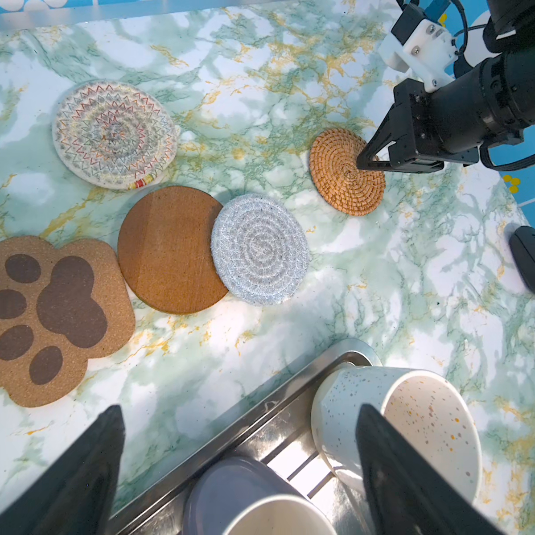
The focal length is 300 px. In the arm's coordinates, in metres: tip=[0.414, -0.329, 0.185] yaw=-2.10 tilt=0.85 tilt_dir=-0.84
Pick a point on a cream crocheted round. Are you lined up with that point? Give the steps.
Cream crocheted round: pixel (114, 134)
Where the gripper would land if it went straight down: (166, 384)
Gap right in the picture ≈ -0.064 m
Gap up in the picture ≈ 0.204 m
Picture right, in the arm's axes = (cos(yaw), sin(yaw)) = (cos(-2.10), sin(-2.10)) = (-0.505, -0.863)
Picture up, in the arm's axes = (-sin(yaw), cos(yaw)) = (0.863, -0.505)
Move = gap right × picture right + gap up × picture up = -0.064 × (-0.505, -0.863) + 0.204 × (0.863, -0.505) = (0.208, -0.048) m
New position = tip + move = (0.414, -0.329) + (0.208, -0.048) = (0.622, -0.377) m
Length of the move = √(0.208² + (-0.048)²) = 0.213 m
Lined up (within 0.02 m)? 0.213 ≥ 0.02, so no
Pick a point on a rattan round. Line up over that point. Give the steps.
Rattan round: pixel (343, 186)
Where the gripper would land if it went straight down: (166, 384)
Gap right in the picture ≈ 0.188 m
Gap up in the picture ≈ 0.197 m
Picture right, in the arm's axes = (cos(yaw), sin(yaw)) = (cos(-2.10), sin(-2.10)) = (-0.505, -0.863)
Picture up, in the arm's axes = (-sin(yaw), cos(yaw)) = (0.863, -0.505)
Move = gap right × picture right + gap up × picture up = 0.188 × (-0.505, -0.863) + 0.197 × (0.863, -0.505) = (0.075, -0.262) m
New position = tip + move = (0.414, -0.329) + (0.075, -0.262) = (0.489, -0.591) m
Length of the move = √(0.075² + (-0.262)²) = 0.273 m
Lined up to begin with (within 0.02 m)? 0.273 ≥ 0.02, so no
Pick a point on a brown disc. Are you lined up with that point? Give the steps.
Brown disc: pixel (167, 250)
Where the gripper would land if it went straight down: (166, 384)
Gap right in the picture ≈ -0.008 m
Gap up in the picture ≈ 0.103 m
Picture right, in the arm's axes = (cos(yaw), sin(yaw)) = (cos(-2.10), sin(-2.10)) = (-0.505, -0.863)
Picture up, in the arm's axes = (-sin(yaw), cos(yaw)) = (0.863, -0.505)
Move = gap right × picture right + gap up × picture up = -0.008 × (-0.505, -0.863) + 0.103 × (0.863, -0.505) = (0.093, -0.045) m
New position = tip + move = (0.414, -0.329) + (0.093, -0.045) = (0.507, -0.374) m
Length of the move = √(0.093² + (-0.045)²) = 0.103 m
Lined up (within 0.02 m)? 0.103 ≥ 0.02, so no
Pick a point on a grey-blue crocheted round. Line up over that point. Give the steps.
Grey-blue crocheted round: pixel (259, 255)
Where the gripper would land if it went straight down: (166, 384)
Gap right in the picture ≈ 0.078 m
Gap up in the picture ≈ 0.106 m
Picture right, in the arm's axes = (cos(yaw), sin(yaw)) = (cos(-2.10), sin(-2.10)) = (-0.505, -0.863)
Picture up, in the arm's axes = (-sin(yaw), cos(yaw)) = (0.863, -0.505)
Move = gap right × picture right + gap up × picture up = 0.078 × (-0.505, -0.863) + 0.106 × (0.863, -0.505) = (0.052, -0.121) m
New position = tip + move = (0.414, -0.329) + (0.052, -0.121) = (0.466, -0.450) m
Length of the move = √(0.052² + (-0.121)²) = 0.132 m
Lined up to begin with (within 0.02 m)? 0.132 ≥ 0.02, so no
